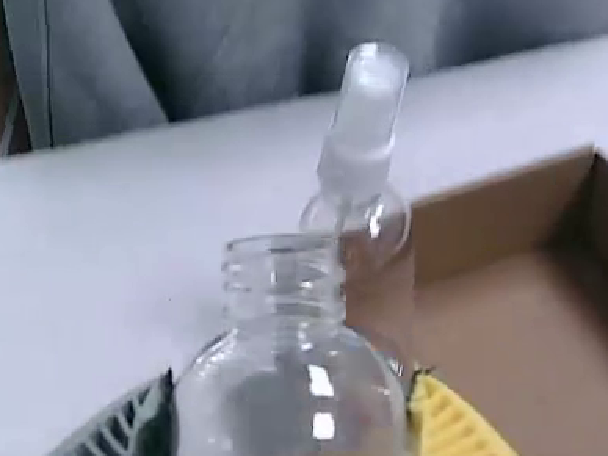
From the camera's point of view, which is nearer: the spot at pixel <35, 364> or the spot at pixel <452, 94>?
spot at pixel <35, 364>
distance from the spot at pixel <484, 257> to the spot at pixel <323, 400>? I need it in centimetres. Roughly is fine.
28
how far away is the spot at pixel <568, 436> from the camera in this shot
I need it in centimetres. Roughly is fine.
31
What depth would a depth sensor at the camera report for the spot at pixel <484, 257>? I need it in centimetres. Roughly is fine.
38
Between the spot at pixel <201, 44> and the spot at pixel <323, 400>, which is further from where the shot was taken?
spot at pixel <201, 44>
